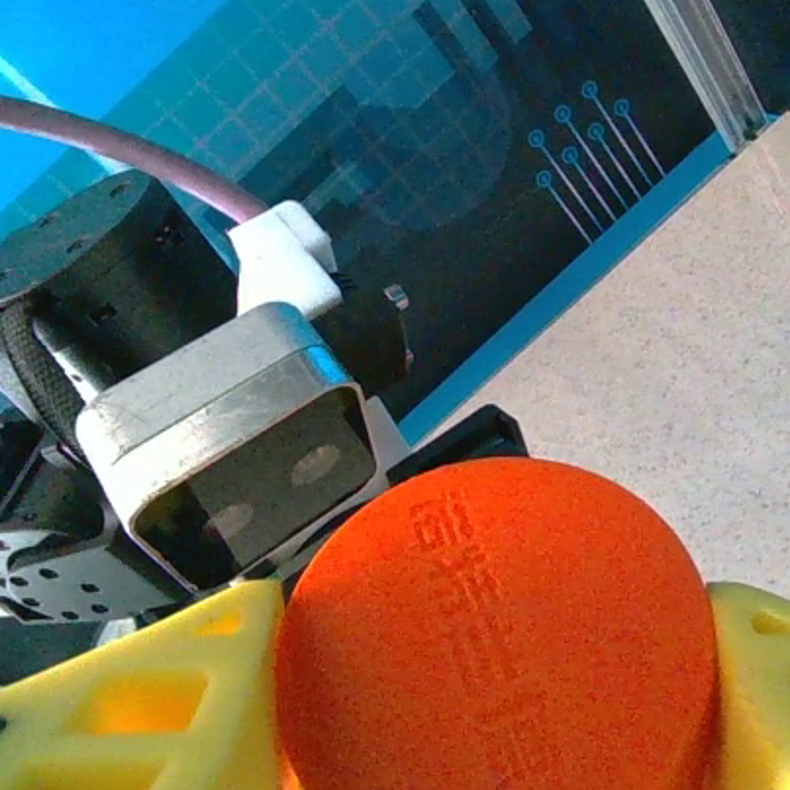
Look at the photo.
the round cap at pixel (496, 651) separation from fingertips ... 1.7 centimetres
